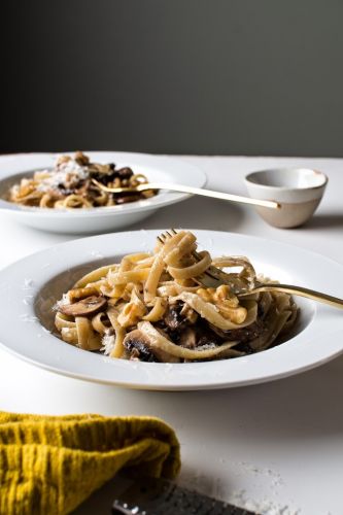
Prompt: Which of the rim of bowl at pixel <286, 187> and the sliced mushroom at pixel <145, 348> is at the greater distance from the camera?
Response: The rim of bowl is deeper.

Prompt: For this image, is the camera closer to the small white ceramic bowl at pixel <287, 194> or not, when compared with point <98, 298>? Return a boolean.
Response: false

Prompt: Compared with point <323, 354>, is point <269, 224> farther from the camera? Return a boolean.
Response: true

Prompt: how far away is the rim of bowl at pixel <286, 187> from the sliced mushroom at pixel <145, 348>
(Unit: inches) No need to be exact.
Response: About 15in apart.

